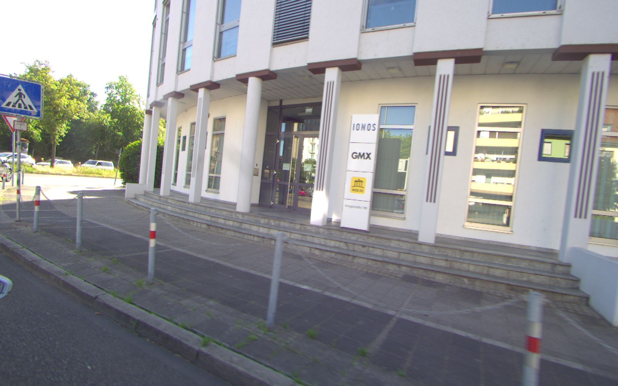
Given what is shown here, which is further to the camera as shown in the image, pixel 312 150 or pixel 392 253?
pixel 312 150

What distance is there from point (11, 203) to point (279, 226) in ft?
30.1

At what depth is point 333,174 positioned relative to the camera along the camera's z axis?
8.61 metres

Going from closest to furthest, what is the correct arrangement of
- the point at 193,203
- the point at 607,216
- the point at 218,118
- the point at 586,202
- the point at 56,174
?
the point at 586,202 → the point at 607,216 → the point at 193,203 → the point at 218,118 → the point at 56,174

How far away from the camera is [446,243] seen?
21.8ft

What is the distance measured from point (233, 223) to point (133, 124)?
6849 centimetres

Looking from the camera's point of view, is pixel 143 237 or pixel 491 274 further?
pixel 143 237

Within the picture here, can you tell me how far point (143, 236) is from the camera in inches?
271

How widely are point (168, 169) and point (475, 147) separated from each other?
1002 centimetres

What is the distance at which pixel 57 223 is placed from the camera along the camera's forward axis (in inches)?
296

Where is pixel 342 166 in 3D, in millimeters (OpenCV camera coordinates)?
(851, -906, 8505)

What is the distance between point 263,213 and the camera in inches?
357

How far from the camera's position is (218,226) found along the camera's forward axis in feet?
26.6

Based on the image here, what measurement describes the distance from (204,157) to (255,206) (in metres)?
2.43

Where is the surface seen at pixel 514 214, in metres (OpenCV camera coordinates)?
(4.46, 0.26, 6.94)

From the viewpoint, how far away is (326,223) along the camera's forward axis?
7.41 metres

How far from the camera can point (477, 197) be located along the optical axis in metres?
7.29

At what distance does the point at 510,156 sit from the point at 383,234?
131 inches

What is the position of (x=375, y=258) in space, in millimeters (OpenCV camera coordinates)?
(1248, 1050, 6091)

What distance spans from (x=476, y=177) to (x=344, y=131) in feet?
11.1

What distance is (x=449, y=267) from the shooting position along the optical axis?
570cm

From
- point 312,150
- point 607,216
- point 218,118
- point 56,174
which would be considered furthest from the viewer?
point 56,174

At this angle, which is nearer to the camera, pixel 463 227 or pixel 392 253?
pixel 392 253
